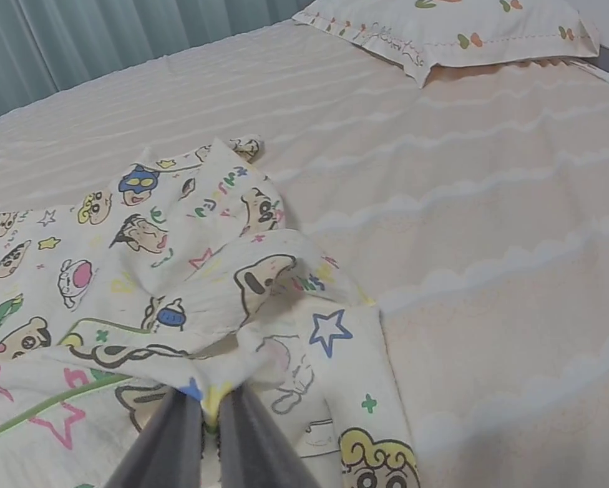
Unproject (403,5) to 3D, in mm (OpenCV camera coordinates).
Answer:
(188, -377, 462)

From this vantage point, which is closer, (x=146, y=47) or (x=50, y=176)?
(x=50, y=176)

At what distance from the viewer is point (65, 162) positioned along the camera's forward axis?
1.323ft

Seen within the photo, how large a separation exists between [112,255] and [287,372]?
150 millimetres

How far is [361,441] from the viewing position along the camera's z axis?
13.4 centimetres

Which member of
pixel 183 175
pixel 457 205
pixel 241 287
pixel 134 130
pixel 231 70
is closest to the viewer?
pixel 241 287

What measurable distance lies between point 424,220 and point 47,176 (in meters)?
0.49

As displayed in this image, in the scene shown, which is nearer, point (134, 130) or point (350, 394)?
point (350, 394)

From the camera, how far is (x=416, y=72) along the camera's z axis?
1.379 ft

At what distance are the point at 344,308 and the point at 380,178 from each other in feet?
0.45

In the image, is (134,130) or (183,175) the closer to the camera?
(183,175)

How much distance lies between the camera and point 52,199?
1.046ft

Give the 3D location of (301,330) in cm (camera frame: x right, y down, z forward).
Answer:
(-0.1, 4.7, 17.9)

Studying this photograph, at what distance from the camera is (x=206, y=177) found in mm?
246

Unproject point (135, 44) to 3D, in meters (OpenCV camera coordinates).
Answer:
(-0.725, -0.924, 1.167)

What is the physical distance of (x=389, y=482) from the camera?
11.9 centimetres

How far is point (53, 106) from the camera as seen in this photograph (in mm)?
795

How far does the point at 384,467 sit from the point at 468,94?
413mm

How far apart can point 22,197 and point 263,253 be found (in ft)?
1.36

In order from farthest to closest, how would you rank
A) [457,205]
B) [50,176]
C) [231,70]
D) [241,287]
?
1. [231,70]
2. [50,176]
3. [457,205]
4. [241,287]

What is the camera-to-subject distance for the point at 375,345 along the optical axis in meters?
0.16

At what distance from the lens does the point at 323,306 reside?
18.3 centimetres

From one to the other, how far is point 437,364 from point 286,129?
0.29 meters
